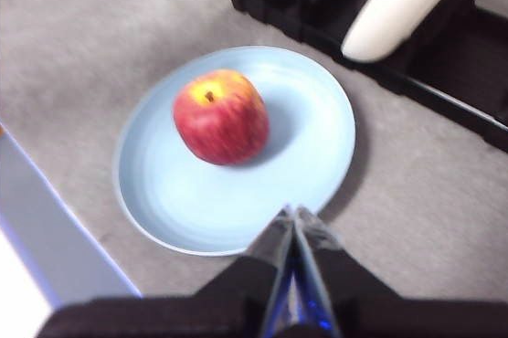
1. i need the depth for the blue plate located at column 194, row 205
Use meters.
Its depth is about 0.330 m.
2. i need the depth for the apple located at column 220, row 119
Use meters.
Its depth is about 0.292 m.
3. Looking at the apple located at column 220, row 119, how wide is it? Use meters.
roughly 0.066 m
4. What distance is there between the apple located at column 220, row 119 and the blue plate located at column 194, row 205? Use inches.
approx 3.2 in
